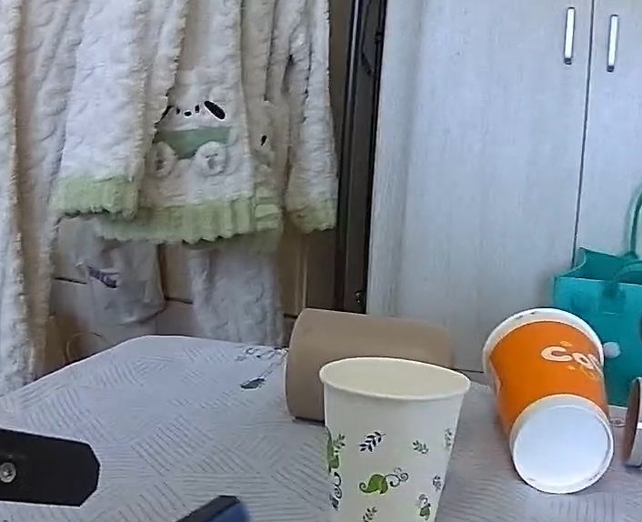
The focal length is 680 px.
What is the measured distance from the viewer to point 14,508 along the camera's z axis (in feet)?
1.04

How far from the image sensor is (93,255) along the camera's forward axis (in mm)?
1412

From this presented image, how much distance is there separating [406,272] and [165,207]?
1.481 feet

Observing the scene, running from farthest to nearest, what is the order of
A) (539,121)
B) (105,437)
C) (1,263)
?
(539,121) > (1,263) > (105,437)

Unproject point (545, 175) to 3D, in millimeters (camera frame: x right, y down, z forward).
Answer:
(363, -147, 1067)

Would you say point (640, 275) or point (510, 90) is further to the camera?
point (510, 90)

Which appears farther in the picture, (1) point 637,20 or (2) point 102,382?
(1) point 637,20

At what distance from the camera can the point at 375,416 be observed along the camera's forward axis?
0.28m

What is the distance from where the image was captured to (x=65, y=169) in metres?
0.84

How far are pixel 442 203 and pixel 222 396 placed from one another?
720 millimetres

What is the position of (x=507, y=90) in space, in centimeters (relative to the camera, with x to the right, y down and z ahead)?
(29.9, -28.8, 107.0)

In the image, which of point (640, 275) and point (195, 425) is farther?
point (640, 275)

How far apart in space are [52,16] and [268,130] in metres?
0.41

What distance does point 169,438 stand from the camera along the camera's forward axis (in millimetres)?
419

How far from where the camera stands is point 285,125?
113.8cm

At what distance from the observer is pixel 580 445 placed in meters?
0.35

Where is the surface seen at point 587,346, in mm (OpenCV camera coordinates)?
(177, 56, 424)

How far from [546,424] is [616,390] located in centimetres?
62.4

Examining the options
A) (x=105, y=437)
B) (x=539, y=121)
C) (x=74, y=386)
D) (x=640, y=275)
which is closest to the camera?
(x=105, y=437)

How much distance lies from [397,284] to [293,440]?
77.3cm

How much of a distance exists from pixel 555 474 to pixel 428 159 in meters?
0.83

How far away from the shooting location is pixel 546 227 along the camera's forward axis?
1.08 meters

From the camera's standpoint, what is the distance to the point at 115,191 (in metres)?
0.81
